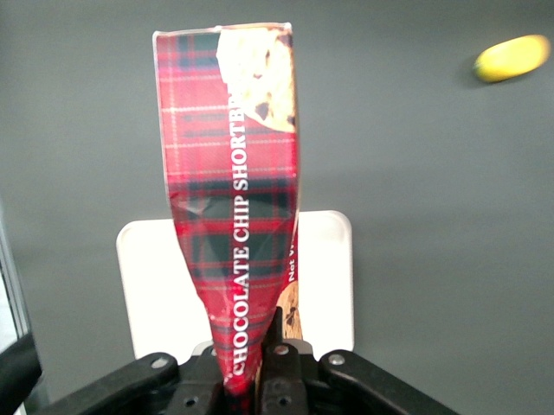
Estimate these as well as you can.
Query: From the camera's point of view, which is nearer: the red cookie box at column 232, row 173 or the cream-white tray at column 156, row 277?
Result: red cookie box
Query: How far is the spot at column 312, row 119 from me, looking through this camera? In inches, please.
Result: 19.7
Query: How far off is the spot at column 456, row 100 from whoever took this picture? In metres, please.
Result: 0.490
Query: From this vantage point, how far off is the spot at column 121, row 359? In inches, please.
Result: 22.4
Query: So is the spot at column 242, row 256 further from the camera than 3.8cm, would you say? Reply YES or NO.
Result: YES
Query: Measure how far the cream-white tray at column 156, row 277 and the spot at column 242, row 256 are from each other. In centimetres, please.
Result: 49.1
